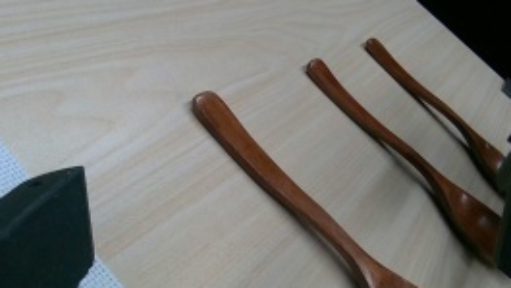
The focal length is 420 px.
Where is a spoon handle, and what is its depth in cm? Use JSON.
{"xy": [213, 111], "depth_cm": 20.1}
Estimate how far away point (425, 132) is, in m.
0.308
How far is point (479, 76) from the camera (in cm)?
44.5
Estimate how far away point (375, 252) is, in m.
0.204
